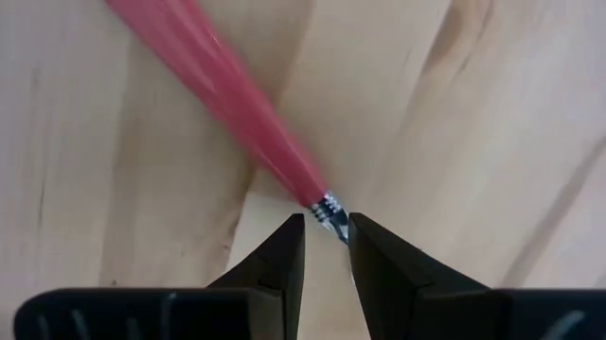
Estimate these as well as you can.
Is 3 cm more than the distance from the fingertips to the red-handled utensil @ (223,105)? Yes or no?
no

